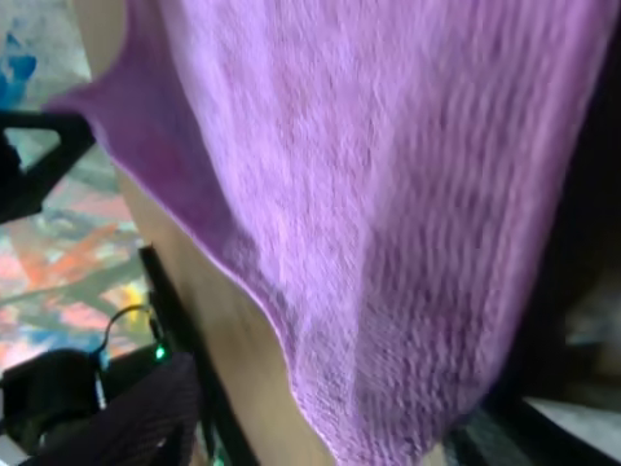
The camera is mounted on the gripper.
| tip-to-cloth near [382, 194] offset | right: 1.3 centimetres, up: 4.5 centimetres, forward: 0.3 centimetres |
